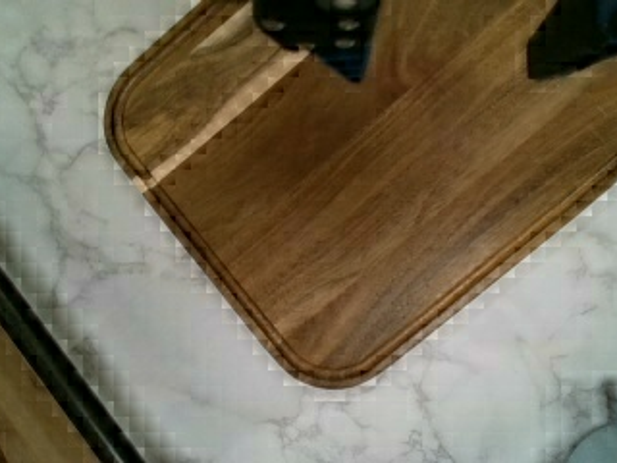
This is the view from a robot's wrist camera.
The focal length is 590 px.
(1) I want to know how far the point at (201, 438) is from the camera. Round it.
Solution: 47 centimetres
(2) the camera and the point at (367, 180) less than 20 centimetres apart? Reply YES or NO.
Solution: NO
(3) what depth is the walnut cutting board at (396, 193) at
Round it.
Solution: 45 centimetres
